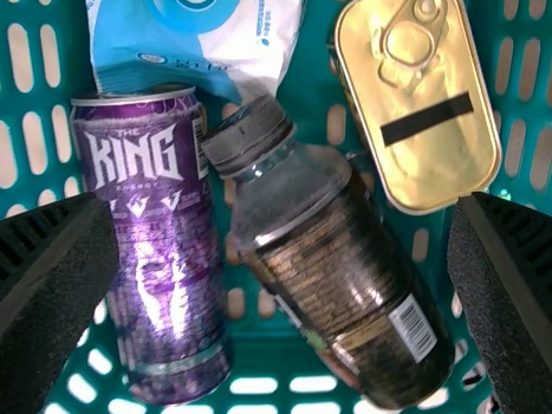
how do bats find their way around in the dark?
most of them use echolocation, making sounds and listening for the echoes.

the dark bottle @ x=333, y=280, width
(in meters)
Around 0.057 metres, I'd say.

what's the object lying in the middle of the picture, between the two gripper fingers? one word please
bottle

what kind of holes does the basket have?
it has rows of elongated slots with rounded ends.

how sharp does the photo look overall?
a bit soft and grainy

